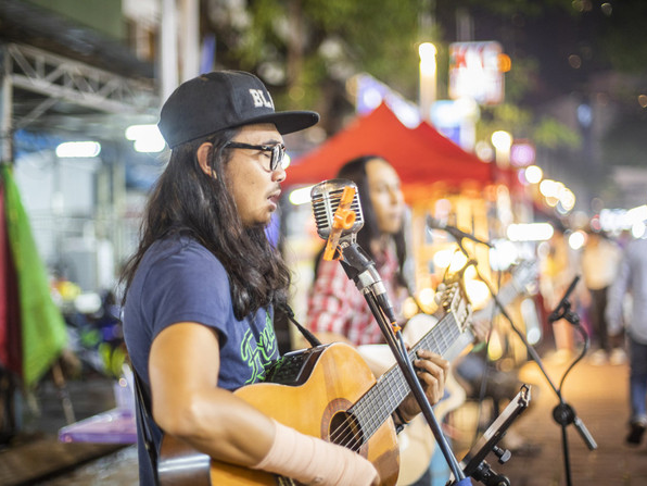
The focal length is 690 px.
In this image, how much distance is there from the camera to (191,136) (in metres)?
2.07

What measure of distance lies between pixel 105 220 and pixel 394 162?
10142 millimetres

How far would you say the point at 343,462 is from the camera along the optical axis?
190 cm

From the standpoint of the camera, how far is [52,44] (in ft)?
32.2

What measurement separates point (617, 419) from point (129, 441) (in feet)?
20.9

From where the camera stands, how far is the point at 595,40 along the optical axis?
90.3ft

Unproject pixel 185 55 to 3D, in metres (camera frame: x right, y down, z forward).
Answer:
(-1.45, -1.96, 7.22)

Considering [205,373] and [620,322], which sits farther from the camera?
[620,322]

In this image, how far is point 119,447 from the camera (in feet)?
25.0

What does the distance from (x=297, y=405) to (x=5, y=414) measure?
6591 millimetres

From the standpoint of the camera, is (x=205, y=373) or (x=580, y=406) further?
(x=580, y=406)

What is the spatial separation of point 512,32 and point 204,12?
14546 millimetres

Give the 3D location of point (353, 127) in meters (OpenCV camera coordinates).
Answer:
(0.41, -1.57, 9.39)

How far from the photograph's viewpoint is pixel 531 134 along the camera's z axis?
91.1 ft

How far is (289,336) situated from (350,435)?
2.87 meters

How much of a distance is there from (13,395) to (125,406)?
345 cm

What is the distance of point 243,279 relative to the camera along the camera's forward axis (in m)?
2.03

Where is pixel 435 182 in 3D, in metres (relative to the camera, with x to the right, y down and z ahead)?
(1.54, -0.83, 9.44)

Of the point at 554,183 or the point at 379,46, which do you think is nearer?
the point at 379,46

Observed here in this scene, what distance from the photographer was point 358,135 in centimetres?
921

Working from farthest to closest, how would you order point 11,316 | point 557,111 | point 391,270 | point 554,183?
point 557,111
point 554,183
point 11,316
point 391,270

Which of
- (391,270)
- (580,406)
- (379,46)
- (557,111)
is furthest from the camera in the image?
(557,111)

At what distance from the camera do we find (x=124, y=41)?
10658 millimetres
